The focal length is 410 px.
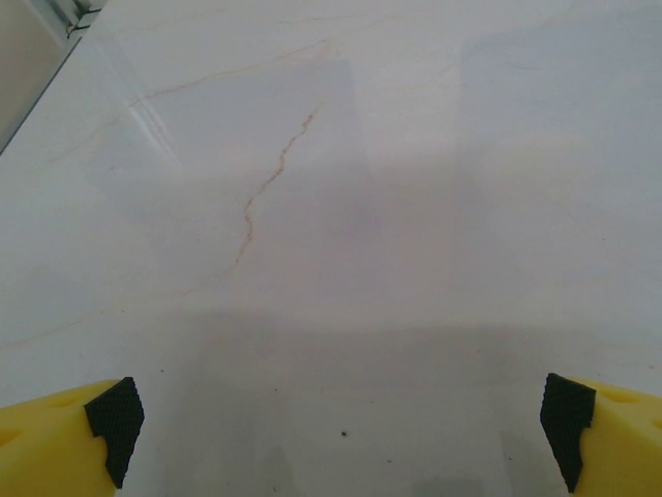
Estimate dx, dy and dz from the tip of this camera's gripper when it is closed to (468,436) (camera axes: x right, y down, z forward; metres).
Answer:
(0.039, 0.022, 0.028)

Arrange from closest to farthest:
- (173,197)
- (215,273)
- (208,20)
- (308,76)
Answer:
(215,273) < (173,197) < (308,76) < (208,20)

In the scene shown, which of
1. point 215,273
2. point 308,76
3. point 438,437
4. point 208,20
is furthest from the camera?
point 208,20

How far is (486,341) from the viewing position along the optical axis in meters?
0.135

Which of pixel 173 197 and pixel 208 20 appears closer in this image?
pixel 173 197

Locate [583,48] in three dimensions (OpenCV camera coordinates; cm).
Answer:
(12.7, -9.9, 20.2)

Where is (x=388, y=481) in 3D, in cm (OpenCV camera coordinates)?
(1.7, 7.0, 11.9)

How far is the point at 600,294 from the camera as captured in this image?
0.135m

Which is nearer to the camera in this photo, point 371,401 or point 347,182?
point 371,401

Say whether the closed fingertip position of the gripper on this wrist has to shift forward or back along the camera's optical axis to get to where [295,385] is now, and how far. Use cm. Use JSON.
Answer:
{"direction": "forward", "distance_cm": 4.7}

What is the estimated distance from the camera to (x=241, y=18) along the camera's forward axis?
0.298m

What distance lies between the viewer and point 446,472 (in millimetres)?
117

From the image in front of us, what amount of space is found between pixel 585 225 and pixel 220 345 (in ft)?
0.474

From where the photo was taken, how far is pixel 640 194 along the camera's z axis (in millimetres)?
152

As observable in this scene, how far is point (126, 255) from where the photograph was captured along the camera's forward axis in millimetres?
191

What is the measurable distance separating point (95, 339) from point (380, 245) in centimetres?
12.5

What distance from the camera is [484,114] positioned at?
0.629 ft

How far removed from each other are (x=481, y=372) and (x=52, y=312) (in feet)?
0.599

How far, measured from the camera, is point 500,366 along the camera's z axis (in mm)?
130

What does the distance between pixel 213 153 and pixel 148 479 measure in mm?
153

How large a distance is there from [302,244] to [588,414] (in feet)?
0.388

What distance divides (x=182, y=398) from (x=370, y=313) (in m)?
0.075

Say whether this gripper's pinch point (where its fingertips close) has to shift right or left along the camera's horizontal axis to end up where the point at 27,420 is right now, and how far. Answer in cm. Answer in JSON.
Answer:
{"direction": "left", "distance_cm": 5.6}

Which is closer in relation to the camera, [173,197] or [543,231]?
[543,231]

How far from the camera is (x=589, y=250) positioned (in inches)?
5.69

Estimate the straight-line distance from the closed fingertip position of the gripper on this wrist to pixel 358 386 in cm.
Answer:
4.5

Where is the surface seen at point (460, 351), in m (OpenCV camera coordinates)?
(0.043, 0.035, 0.135)
